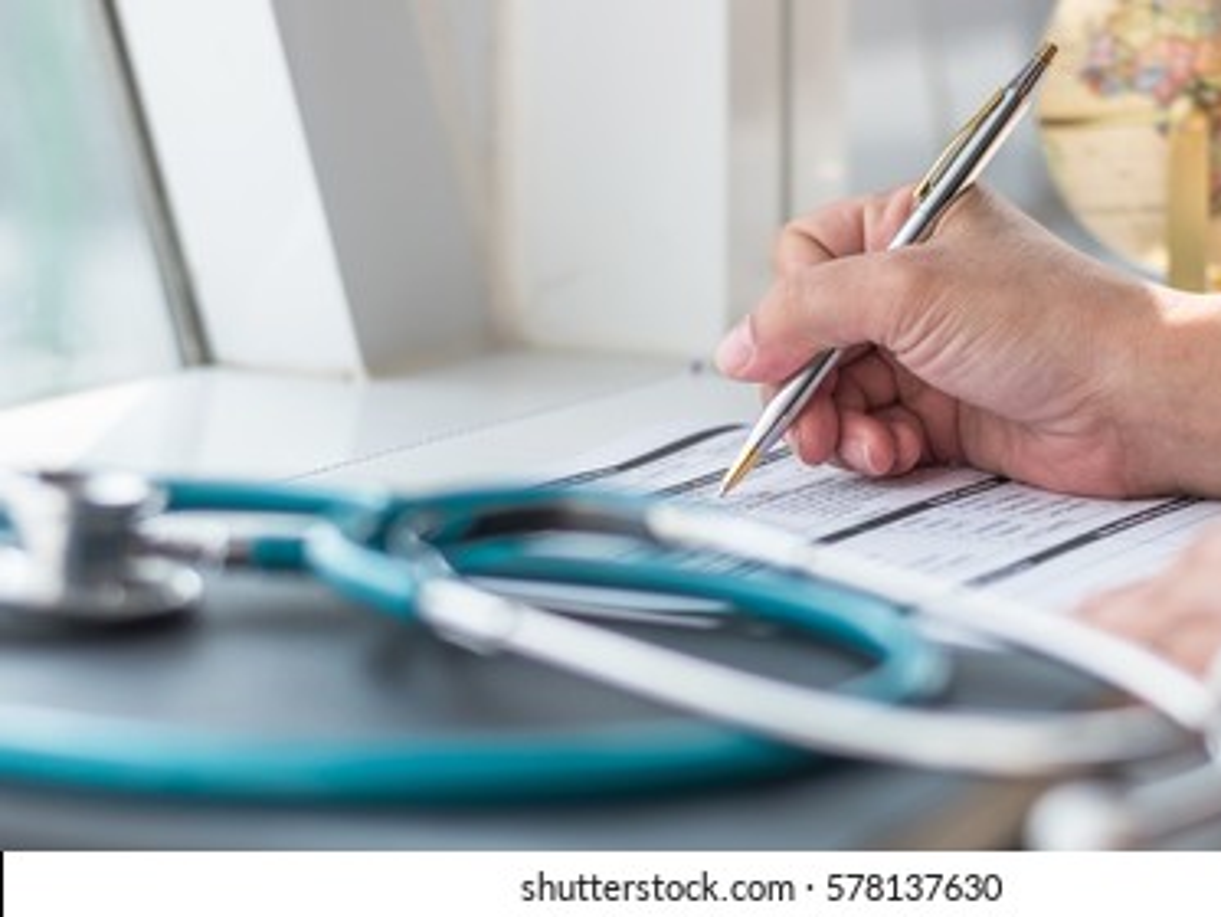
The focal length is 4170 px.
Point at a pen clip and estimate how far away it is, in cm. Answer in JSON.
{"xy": [957, 145], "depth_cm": 119.0}
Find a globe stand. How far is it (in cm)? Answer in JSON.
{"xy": [1189, 201], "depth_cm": 141.5}
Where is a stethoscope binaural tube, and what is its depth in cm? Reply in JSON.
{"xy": [859, 718], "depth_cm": 82.0}
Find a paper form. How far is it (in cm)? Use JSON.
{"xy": [928, 519], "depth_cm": 111.1}
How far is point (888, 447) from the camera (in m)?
1.166
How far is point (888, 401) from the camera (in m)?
1.208
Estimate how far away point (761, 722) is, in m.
0.831
